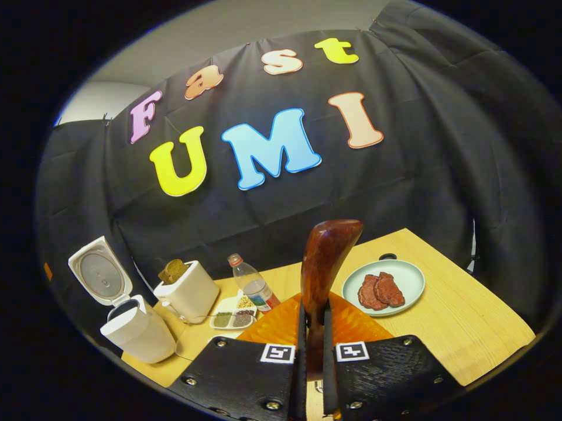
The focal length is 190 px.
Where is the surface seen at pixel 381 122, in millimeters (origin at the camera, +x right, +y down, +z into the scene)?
(422, -445, 652)

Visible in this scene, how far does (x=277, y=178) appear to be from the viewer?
0.774 metres

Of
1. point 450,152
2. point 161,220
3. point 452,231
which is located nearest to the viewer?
point 450,152

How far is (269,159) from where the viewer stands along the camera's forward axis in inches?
30.03

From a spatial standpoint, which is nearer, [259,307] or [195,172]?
[259,307]

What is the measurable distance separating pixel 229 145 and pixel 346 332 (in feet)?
2.781

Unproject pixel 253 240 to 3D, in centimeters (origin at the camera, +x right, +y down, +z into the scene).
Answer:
(-12.9, 15.1, 84.7)

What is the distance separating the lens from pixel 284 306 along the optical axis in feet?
0.369

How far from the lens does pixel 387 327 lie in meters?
0.261

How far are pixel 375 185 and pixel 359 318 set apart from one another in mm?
742

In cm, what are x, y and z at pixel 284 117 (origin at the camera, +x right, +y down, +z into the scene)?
(0.1, -44.9, 71.9)

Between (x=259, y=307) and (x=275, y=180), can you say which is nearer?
(x=259, y=307)

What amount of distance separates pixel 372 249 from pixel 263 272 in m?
0.435

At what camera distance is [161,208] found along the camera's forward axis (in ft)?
2.849

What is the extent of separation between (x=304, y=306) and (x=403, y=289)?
1.216ft

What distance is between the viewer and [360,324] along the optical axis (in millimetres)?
82

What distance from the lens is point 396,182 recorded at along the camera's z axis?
692mm

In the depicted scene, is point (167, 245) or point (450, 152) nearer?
point (450, 152)

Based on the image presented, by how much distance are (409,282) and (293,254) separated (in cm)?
55.6

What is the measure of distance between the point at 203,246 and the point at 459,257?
1.271 m

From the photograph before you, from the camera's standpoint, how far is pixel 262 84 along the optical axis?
700mm

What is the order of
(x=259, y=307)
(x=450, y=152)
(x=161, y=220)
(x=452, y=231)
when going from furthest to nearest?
(x=161, y=220), (x=452, y=231), (x=450, y=152), (x=259, y=307)

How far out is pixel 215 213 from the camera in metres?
0.844
